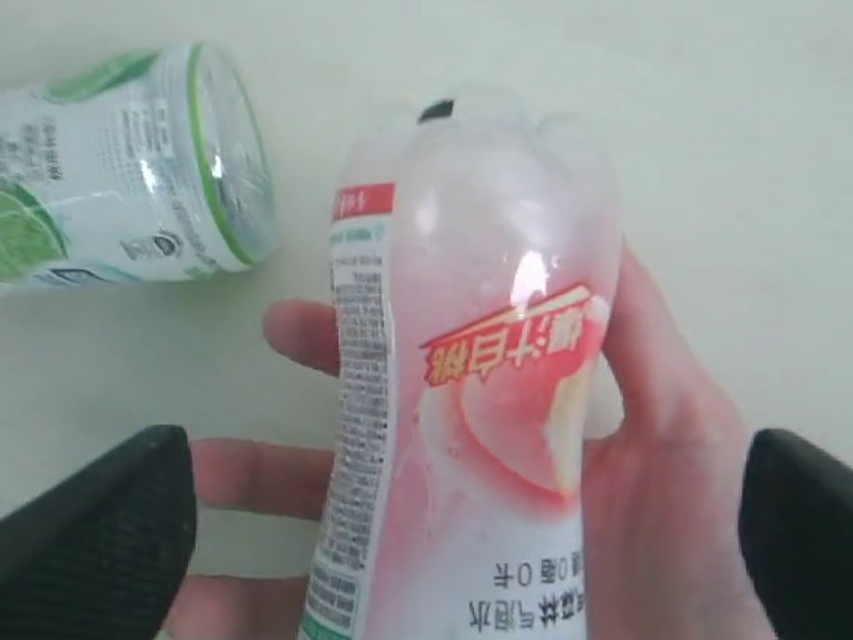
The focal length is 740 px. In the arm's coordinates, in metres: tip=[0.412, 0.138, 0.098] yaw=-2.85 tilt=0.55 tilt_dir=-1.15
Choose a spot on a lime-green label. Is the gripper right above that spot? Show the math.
Lime-green label: at (127, 67)
Where the gripper would land: (475, 483)
Offset right in the image ≈ -0.103 m
Offset up in the image ≈ 0.106 m
Image right, in the arm's axes = (cos(yaw), sin(yaw)) = (cos(-2.85), sin(-2.85)) = (-0.958, -0.287)
Image up, in the arm's axes = (-sin(yaw), cos(yaw)) = (0.287, -0.958)
Move = offset right * image right + offset up * image up = -0.103 * (-0.958, -0.287) + 0.106 * (0.287, -0.958) = (0.129, -0.072) m
Goal = tip + move = (0.412, 0.138) + (0.129, -0.072) = (0.541, 0.066) m
Distance to move = sqrt(0.129^2 + (-0.072)^2) = 0.148 m
Lined up (within 0.02 m)? 0.148 >= 0.02, so no
